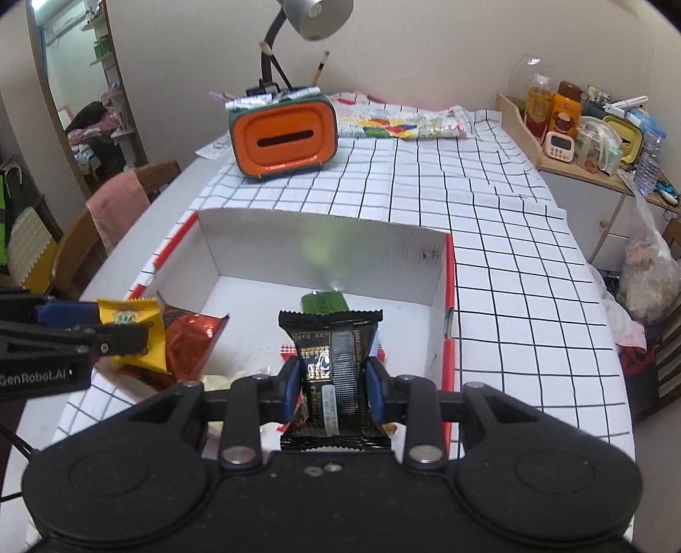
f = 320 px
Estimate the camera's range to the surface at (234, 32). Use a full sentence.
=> The camera's distance to the surface at (234, 32) comes out to 679 millimetres.
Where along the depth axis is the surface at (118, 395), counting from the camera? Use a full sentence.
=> The surface at (118, 395) is at a depth of 295 millimetres.
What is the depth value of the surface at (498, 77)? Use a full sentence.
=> The distance from the camera to the surface at (498, 77) is 670 millimetres.
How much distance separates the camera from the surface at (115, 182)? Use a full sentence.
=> The photo places the surface at (115, 182) at a depth of 596 millimetres.
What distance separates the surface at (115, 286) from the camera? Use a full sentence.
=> The distance between the lens and the surface at (115, 286) is 414 millimetres.
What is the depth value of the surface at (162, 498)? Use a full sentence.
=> In this image, the depth of the surface at (162, 498) is roughly 39 millimetres.
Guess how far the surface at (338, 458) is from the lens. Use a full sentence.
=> From where the picture was taken, the surface at (338, 458) is about 56 millimetres away.
